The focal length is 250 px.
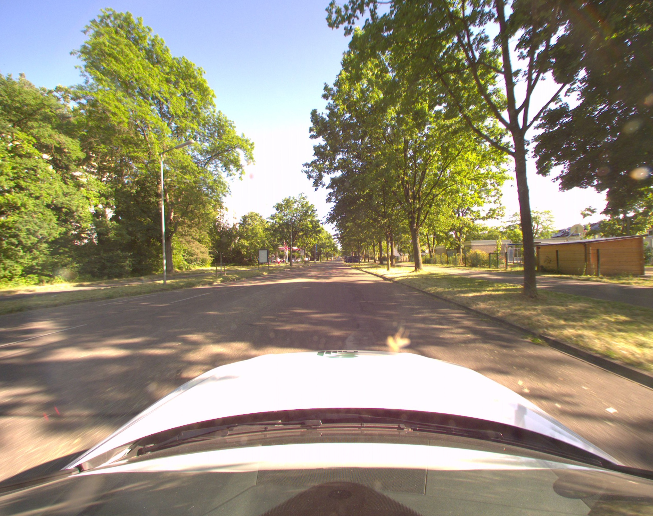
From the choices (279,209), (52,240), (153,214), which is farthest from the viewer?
(279,209)

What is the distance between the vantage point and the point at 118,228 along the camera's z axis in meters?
21.2

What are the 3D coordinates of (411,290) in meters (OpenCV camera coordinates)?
(3.89, 1.47, 11.28)

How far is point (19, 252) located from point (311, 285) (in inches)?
833

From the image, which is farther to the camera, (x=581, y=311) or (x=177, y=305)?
(x=177, y=305)

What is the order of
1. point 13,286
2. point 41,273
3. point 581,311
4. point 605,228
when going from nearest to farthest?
1. point 581,311
2. point 13,286
3. point 41,273
4. point 605,228

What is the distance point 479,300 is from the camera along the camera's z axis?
757 centimetres

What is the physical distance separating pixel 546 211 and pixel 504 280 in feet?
213

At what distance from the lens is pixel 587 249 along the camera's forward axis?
13.8 meters

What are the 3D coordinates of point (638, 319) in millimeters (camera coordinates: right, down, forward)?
(6288, 1227, 4853)

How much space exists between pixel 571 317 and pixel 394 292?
602 cm

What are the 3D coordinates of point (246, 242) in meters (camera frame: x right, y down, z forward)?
(-18.94, -3.62, 59.85)

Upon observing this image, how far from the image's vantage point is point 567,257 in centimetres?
1528

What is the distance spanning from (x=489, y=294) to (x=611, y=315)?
321cm

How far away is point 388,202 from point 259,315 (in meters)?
18.0

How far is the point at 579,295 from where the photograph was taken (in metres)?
7.31

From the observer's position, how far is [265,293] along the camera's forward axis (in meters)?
10.8

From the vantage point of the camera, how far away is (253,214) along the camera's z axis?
2548 inches

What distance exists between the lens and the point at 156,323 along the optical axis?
634cm

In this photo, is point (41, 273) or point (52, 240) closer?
point (41, 273)

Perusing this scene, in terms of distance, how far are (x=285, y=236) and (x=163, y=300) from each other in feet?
121

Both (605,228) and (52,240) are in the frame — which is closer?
(52,240)

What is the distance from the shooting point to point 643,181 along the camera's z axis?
10.7m
